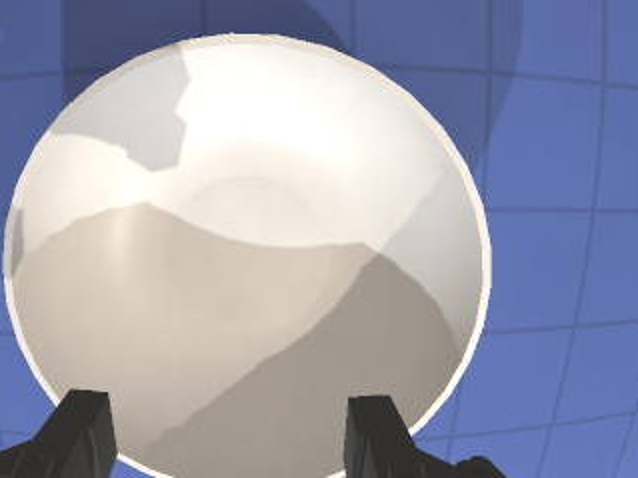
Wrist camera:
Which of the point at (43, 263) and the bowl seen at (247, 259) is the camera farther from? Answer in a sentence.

Comparing the bowl seen at (247, 259) and the point at (43, 263), the more distant object is the bowl seen at (247, 259).

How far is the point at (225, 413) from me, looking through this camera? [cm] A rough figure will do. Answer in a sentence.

The camera sees the point at (225, 413) at a depth of 22 cm.

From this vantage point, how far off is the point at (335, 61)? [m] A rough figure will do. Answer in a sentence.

Relative to the camera, the point at (335, 61) sits at a depth of 0.16 m.

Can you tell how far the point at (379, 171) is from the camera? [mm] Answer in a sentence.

Relative to the camera, the point at (379, 171) sits at a depth of 199 mm.

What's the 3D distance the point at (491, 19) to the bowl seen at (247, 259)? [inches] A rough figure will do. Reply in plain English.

Straight-line distance, the point at (491, 19) to the bowl seen at (247, 259): 5 in.

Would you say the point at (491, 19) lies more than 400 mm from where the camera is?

no

